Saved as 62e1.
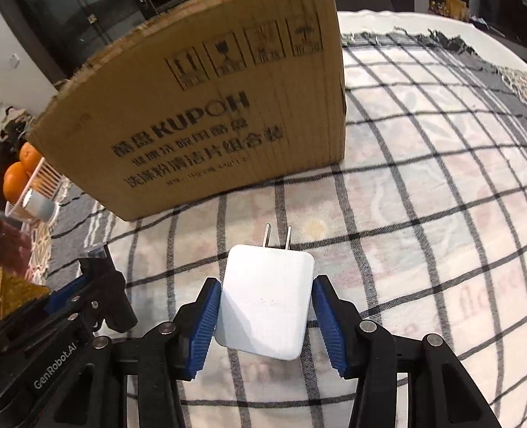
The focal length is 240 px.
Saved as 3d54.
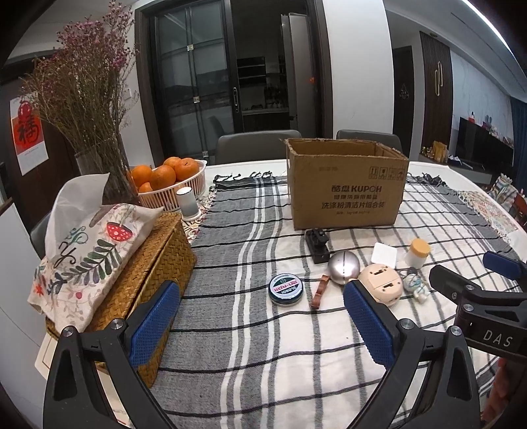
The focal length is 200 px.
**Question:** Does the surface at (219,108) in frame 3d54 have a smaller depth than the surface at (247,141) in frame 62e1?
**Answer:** no

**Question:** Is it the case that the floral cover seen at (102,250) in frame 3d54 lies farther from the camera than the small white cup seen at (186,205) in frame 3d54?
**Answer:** no

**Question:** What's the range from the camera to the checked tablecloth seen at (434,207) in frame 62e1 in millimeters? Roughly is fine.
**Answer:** 155 millimetres

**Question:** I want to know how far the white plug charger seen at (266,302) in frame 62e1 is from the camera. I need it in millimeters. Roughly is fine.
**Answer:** 104 millimetres

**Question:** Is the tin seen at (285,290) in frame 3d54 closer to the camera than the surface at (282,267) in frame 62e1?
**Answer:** no

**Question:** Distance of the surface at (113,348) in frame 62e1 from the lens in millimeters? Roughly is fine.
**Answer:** 63 millimetres

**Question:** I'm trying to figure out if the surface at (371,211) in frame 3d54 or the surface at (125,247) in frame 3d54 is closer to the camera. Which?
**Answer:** the surface at (125,247) in frame 3d54

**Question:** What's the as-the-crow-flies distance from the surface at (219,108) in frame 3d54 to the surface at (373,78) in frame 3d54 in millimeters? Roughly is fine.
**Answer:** 1300 millimetres

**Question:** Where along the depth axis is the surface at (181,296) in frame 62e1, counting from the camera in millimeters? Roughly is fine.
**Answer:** 178 millimetres

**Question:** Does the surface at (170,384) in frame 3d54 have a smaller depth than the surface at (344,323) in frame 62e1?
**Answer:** no

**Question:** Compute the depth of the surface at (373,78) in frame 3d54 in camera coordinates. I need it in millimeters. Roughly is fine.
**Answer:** 1132 millimetres

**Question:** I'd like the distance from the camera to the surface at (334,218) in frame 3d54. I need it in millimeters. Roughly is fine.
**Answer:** 372 millimetres

